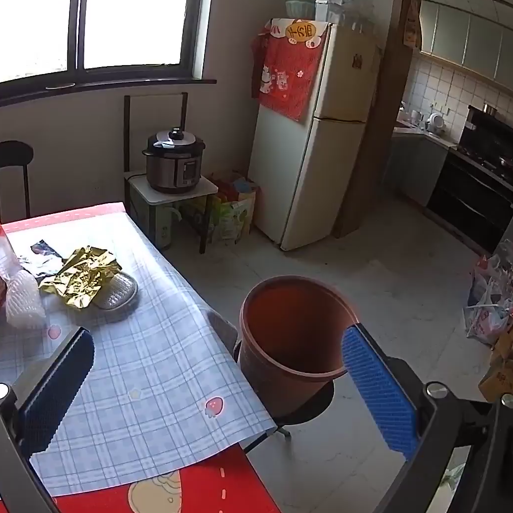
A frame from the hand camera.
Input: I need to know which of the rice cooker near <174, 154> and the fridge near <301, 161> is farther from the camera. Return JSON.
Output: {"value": "fridge"}
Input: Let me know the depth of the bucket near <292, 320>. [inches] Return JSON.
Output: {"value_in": 27.1}
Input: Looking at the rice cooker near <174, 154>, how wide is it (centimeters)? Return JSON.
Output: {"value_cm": 26.7}
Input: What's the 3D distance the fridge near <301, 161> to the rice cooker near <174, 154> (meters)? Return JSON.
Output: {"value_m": 0.682}
